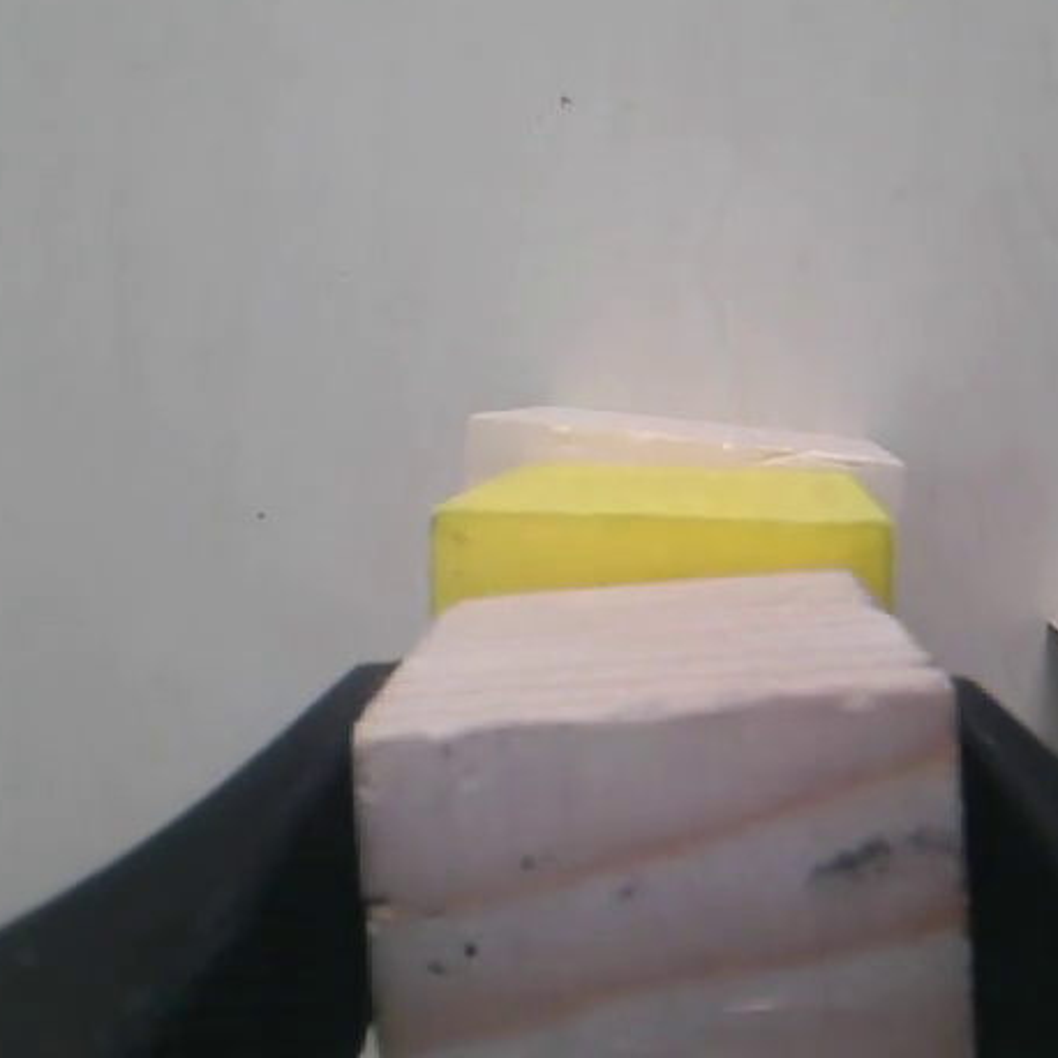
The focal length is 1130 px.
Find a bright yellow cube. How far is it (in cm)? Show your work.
Position in the image: (537, 527)
Endpoints: (432, 540), (891, 533)
Size in the image = sqrt((891 - 432)**2 + (540 - 533)**2) = 459 px
Actual size ~ 6.0 cm
Depth = focal length * actual size / size in the image = 1130 * 6.0 / 459 = 14.8 cm
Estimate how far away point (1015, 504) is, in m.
0.277
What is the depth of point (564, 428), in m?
0.210
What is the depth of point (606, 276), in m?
0.284
